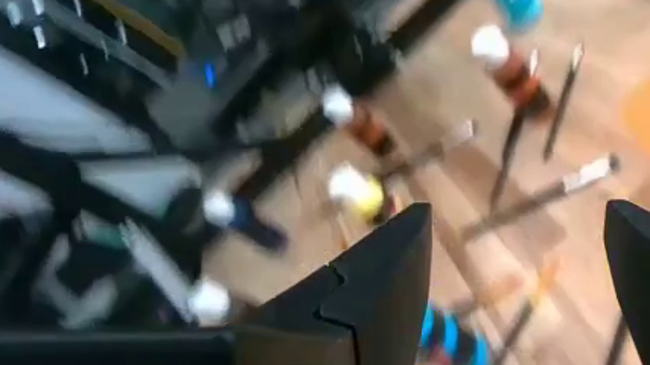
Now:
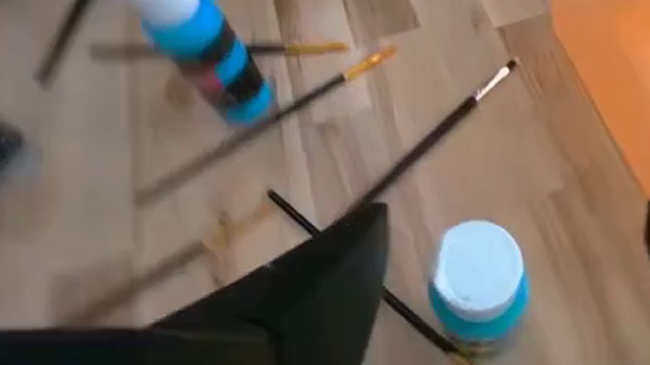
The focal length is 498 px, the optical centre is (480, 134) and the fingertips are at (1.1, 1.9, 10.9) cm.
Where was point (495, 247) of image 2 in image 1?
out of view
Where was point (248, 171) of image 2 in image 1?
out of view
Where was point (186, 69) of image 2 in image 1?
[423, 359]
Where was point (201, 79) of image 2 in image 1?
[435, 362]
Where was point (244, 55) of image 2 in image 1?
[455, 327]
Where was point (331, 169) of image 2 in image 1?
out of view
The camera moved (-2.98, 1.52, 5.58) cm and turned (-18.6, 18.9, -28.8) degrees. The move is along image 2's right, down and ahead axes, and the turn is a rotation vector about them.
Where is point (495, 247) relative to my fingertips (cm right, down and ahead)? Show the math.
Same point in image 1: out of view, so can't triangulate
Depth ≈ 14.2 cm
Right of the camera = (x − centre x) × depth / focal length = (495 − 480) × 14.2 / 498 = 0.4 cm
Down from the camera = (y − centre y) × depth / focal length = (247 − 134) × 14.2 / 498 = 3.2 cm
From the fingertips = (right, down, depth) − fingertips = (0.4, 3.2, 14.2) − (1.1, 1.9, 10.9) = (-0.7, 1.3, 3.3) cm
Between the fingers? no
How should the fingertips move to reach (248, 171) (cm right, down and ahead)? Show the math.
Same point in image 1: out of view, so can't triangulate
Depth ≈ 26.9 cm
Right of the camera = (x − centre x) × depth / focal length = (248 − 480) × 26.9 / 498 = -12.5 cm
Down from the camera = (y − centre y) × depth / focal length = (171 − 134) × 26.9 / 498 = 2.0 cm
From the fingertips = (right, down, depth) − fingertips = (-12.5, 2.0, 26.9) − (1.1, 1.9, 10.9) = (-13.6, 0.1, 16.0) cm
Between the fingers? no
